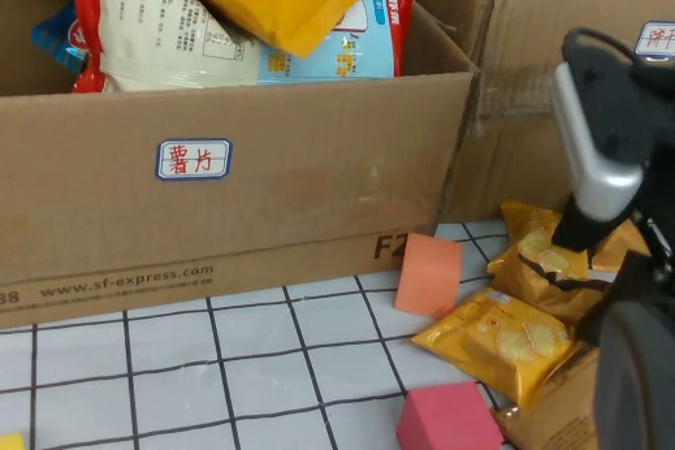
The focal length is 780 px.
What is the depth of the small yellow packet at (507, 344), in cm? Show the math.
Actual size ≈ 6.8 cm
Edge pixels: (451, 310), (552, 371)
Apparent size = sqrt((552 - 451)^2 + (371 - 310)^2) = 118 px
Depth = focal length * actual size / apparent size = 780 * 6.8 / 118 = 44.9 cm
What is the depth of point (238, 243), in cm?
47.2
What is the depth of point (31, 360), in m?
0.44
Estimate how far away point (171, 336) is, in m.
0.47
